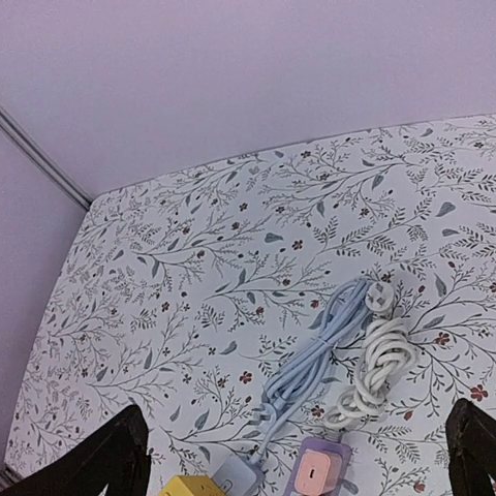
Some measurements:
Input: The plug located at x=237, y=477 left of the gripper? Write 1 for yes and 0 for no.
Output: 1
Input: How far does the plug located at x=237, y=477 lie from the point of view of this shot? Report lengths in millimetres. Reply in plain English.
Output: It's about 328 mm away.
